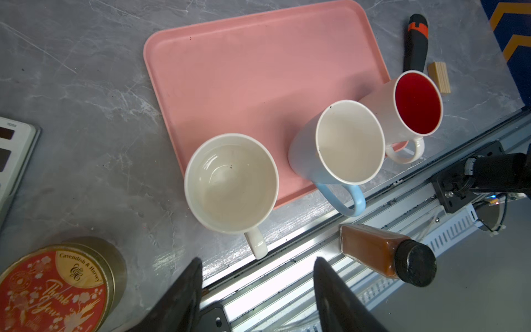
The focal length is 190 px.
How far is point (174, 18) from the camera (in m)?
0.275
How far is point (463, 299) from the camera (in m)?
0.320
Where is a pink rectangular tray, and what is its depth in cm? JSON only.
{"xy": [247, 75], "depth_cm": 28.6}
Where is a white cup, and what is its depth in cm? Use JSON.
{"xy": [406, 103], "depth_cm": 28.8}
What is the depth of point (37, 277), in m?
0.177
